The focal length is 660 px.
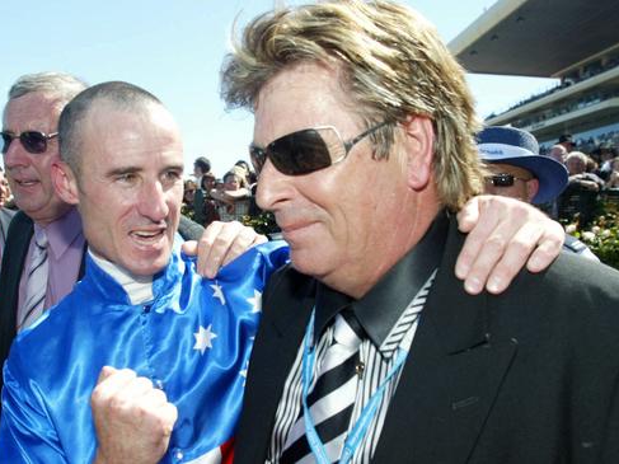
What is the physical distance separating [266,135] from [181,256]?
1.02 meters

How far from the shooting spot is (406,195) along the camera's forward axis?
1.92 meters

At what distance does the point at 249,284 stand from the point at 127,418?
2.86 ft

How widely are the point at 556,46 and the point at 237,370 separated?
202 feet

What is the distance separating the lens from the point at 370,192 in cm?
187

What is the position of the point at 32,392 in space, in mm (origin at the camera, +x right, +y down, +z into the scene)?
(-895, 517, 2117)

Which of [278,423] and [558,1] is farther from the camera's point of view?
[558,1]

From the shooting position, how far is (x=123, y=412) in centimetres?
180

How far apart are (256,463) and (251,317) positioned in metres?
0.64

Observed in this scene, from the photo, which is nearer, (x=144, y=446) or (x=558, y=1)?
(x=144, y=446)

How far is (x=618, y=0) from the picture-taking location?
148ft

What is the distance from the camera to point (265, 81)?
1963 millimetres

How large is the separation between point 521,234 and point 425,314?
0.32m

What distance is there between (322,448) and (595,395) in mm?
707

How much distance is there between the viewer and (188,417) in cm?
221

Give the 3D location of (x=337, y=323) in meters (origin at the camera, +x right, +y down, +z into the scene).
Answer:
(0.08, 0.27, 1.98)

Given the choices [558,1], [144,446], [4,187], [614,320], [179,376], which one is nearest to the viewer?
[614,320]

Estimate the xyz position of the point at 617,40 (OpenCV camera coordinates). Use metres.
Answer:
(25.93, -16.19, 55.92)

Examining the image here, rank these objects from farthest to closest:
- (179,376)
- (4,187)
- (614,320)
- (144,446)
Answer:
(4,187) > (179,376) > (144,446) > (614,320)

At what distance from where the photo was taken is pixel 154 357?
2261 millimetres

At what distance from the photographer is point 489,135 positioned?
4.14 meters

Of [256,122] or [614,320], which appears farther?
[256,122]

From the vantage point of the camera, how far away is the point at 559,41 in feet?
183
